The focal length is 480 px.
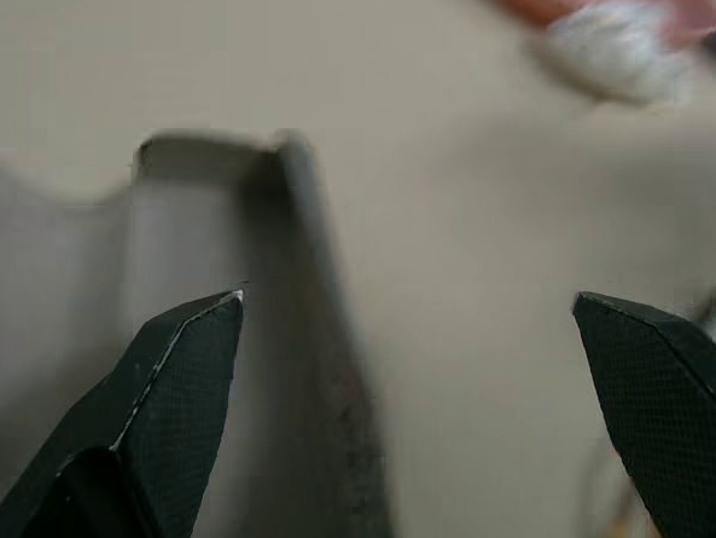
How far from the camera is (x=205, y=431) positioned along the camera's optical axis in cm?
8.0

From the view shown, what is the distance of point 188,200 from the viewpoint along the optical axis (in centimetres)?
16.5

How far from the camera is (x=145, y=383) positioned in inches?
2.50

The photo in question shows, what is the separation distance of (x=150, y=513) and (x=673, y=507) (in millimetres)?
73

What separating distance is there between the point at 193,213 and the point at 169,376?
0.343ft

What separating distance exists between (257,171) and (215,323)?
0.084 metres

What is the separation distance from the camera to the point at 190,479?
0.072 m

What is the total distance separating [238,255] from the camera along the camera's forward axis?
0.497 feet

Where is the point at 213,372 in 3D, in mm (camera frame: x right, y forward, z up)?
(-26, 85, -18)

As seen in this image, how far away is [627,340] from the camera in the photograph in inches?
3.25

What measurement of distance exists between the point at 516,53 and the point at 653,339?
0.940ft

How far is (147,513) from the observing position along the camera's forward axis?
0.199 feet

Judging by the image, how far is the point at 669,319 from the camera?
78 millimetres

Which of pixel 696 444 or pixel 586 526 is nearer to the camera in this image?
pixel 696 444

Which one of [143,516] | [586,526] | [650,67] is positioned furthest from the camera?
[650,67]

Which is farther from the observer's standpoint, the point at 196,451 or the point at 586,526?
the point at 586,526

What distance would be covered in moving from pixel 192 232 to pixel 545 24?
0.967ft

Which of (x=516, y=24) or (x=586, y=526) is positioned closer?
(x=586, y=526)

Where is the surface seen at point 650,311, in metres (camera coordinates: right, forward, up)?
(0.052, 0.084, -0.008)

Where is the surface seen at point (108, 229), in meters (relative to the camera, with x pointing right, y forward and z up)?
(-0.080, 0.153, 0.013)

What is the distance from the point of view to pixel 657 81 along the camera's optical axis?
0.274m

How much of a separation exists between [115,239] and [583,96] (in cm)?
27.6

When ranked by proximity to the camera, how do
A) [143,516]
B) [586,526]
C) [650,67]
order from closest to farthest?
[143,516] → [586,526] → [650,67]
